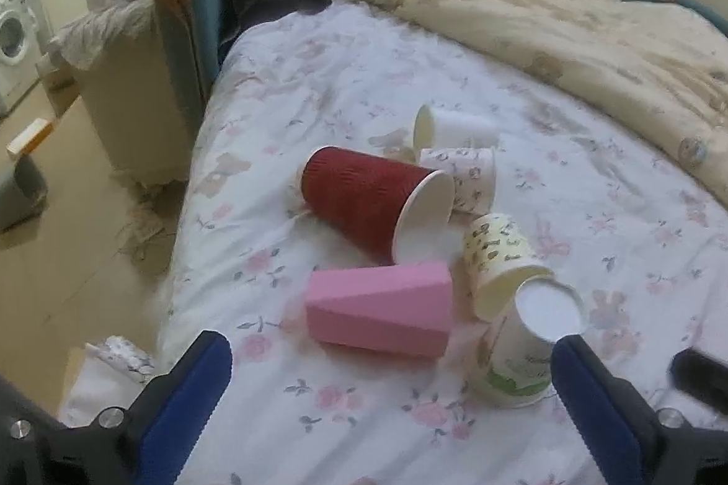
the floral bedsheet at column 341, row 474 vs the red cup at column 392, row 208 closest	The floral bedsheet.
width (the red cup at column 392, row 208)	0.076 m.
est. length of the red cup at column 392, row 208	0.134 m.
